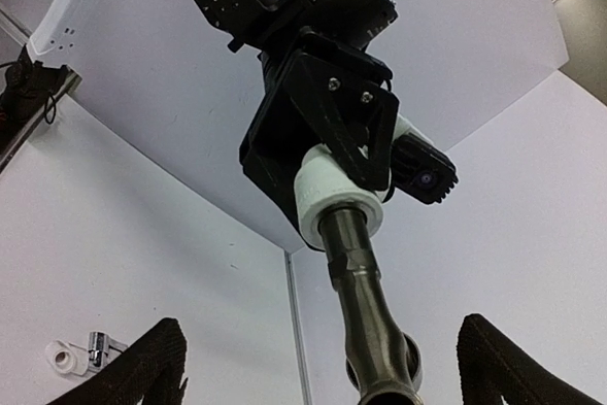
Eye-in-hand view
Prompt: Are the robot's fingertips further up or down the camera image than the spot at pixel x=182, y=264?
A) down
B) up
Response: A

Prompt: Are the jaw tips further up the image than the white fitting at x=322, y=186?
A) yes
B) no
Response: B

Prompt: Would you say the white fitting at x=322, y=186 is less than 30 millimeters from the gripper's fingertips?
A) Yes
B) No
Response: B

